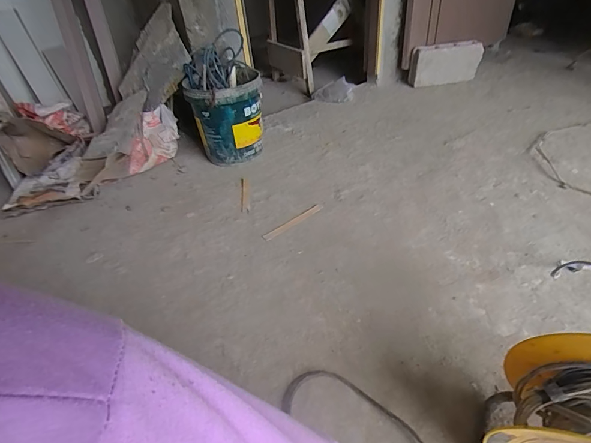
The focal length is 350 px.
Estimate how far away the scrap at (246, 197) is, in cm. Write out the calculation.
Endpoints: (245, 178), (245, 212)
Actual size ~ 12.7 cm
Apparent size = 212 - 178 = 34 px
Distance from the camera = focal length * actual size / apparent size = 350 * 12.7 / 34 = 130.7 cm
